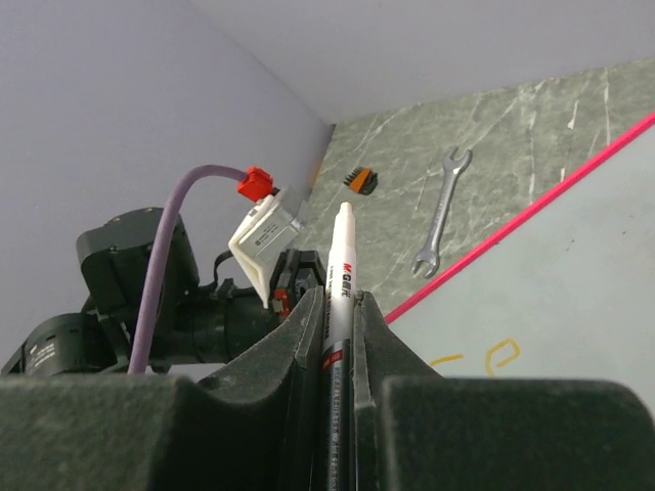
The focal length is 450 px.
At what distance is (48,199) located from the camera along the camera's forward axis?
651mm

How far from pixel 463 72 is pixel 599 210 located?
1.615 ft

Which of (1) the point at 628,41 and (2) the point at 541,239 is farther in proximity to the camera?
(1) the point at 628,41

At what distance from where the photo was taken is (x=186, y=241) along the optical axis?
12.50 inches

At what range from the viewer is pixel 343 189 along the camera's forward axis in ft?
2.860

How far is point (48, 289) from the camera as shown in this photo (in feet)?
2.153

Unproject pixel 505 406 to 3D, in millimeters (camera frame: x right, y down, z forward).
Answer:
(13, 12, 32)

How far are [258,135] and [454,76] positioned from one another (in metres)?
0.390

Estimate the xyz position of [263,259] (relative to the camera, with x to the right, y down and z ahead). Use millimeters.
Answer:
(-41, 9, 292)

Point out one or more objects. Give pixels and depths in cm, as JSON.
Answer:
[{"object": "white marker", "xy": [342, 246], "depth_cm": 15.9}, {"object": "whiteboard", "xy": [622, 257], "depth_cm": 30.2}, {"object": "wrench", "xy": [438, 216], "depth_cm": 68.3}]

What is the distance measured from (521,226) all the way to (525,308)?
66mm

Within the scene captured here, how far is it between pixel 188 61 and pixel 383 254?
47.3 centimetres

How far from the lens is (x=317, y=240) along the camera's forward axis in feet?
2.830

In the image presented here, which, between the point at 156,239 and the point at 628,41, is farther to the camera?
the point at 628,41

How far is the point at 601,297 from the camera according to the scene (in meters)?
0.315

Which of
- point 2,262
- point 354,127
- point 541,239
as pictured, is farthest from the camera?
point 354,127

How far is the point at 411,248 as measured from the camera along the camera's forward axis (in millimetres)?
700

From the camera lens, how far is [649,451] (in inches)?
1.24
